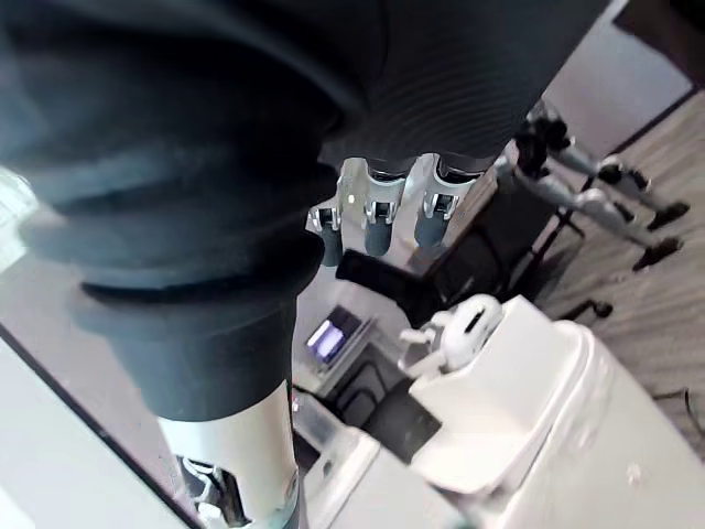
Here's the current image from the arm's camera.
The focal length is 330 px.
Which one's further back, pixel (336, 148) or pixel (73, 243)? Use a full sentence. Comparing how far pixel (336, 148) and pixel (73, 243) are from the camera, the farther is pixel (336, 148).
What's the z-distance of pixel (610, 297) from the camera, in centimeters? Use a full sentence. From the viewpoint of this photo, pixel (610, 297) is 132.7 centimetres away.
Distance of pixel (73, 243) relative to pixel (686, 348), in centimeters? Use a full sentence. The direct distance between pixel (686, 348) and pixel (73, 243) works out to 126.5 centimetres.
